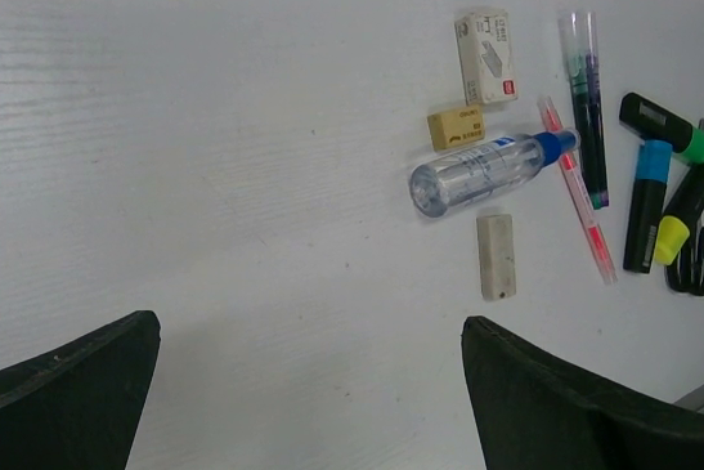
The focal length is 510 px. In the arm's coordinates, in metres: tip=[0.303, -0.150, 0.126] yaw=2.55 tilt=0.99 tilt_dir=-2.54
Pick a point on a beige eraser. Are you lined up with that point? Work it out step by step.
Beige eraser: at (494, 229)
Spot straight below the gripper: (203, 302)
Error right in the picture ≈ 0.182 m
Error up in the picture ≈ 0.041 m
Picture right, in the arm's axes = (cos(yaw), sin(yaw)) = (cos(2.55), sin(2.55)) = (-0.830, 0.558)
Picture up, in the arm's axes = (-sin(yaw), cos(yaw)) = (-0.558, -0.830)
Move = error right × picture right + error up × picture up = 0.182 × (-0.830, 0.558) + 0.041 × (-0.558, -0.830) = (-0.174, 0.068) m
Goal = tip + move = (0.303, -0.150) + (-0.174, 0.068) = (0.129, -0.082) m
Length of the move = √((-0.174)² + 0.068²) = 0.187 m
Lined up (within 0.02 m)? 0.187 ≥ 0.02, so no
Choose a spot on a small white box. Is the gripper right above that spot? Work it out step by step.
Small white box: at (483, 34)
Spot straight below the gripper: (203, 302)
Error right in the picture ≈ 0.162 m
Error up in the picture ≈ 0.158 m
Picture right, in the arm's axes = (cos(yaw), sin(yaw)) = (cos(2.55), sin(2.55)) = (-0.830, 0.558)
Picture up, in the arm's axes = (-sin(yaw), cos(yaw)) = (-0.558, -0.830)
Move = error right × picture right + error up × picture up = 0.162 × (-0.830, 0.558) + 0.158 × (-0.558, -0.830) = (-0.223, -0.041) m
Goal = tip + move = (0.303, -0.150) + (-0.223, -0.041) = (0.080, -0.191) m
Length of the move = √((-0.223)² + (-0.041)²) = 0.227 m
Lined up (within 0.02 m)? 0.227 ≥ 0.02, so no
